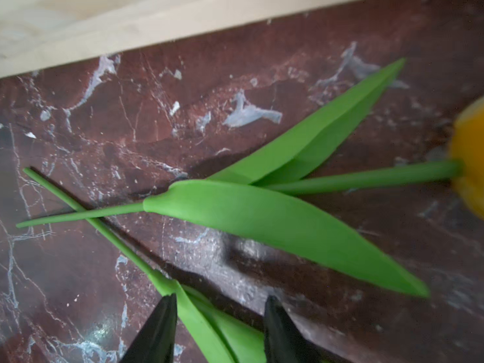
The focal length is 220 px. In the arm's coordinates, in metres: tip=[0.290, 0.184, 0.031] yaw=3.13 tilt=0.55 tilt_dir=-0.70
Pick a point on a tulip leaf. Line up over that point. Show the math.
Tulip leaf: at (214, 338)
Going straight down, the gripper lands at: (235, 282)
Offset right in the image ≈ -0.006 m
Offset up in the image ≈ -0.023 m
Image right, in the arm's axes = (cos(yaw), sin(yaw)) = (cos(3.13), sin(3.13)) = (-1.000, 0.012)
Image up, in the arm's axes = (-sin(yaw), cos(yaw)) = (-0.012, -1.000)
Move = offset right × image right + offset up × image up = -0.006 × (-1.000, 0.012) + (-0.023) × (-0.012, -1.000) = (0.006, 0.023) m
New position = tip + move = (0.290, 0.184) + (0.006, 0.023) = (0.296, 0.207) m
Distance to move = √(0.006² + 0.023²) = 0.024 m
Lined up already (within 0.02 m)? 0.024 ≥ 0.02, so no
